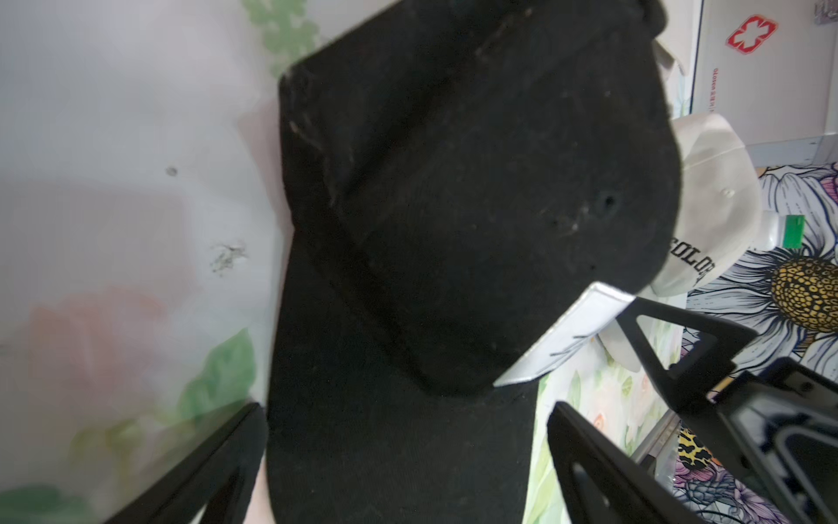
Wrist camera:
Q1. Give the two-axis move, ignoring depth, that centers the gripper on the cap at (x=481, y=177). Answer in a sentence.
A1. The sideways and vertical offset from the gripper's axis to the cap at (x=481, y=177) is 2 cm to the right and 7 cm up.

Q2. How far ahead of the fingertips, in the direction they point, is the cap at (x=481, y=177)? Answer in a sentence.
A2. To be level with the cap at (x=481, y=177), the gripper must still advance 1 cm.

